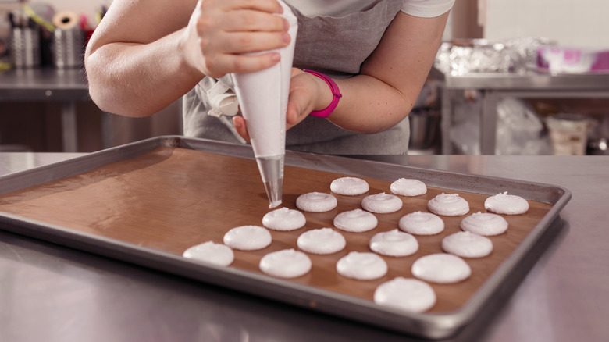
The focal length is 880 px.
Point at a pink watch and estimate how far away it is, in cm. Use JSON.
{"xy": [333, 92], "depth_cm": 121.2}
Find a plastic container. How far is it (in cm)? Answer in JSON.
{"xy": [568, 133], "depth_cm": 223.2}
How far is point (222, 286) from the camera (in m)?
0.907
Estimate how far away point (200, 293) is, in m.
0.900
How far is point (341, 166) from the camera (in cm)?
126.5
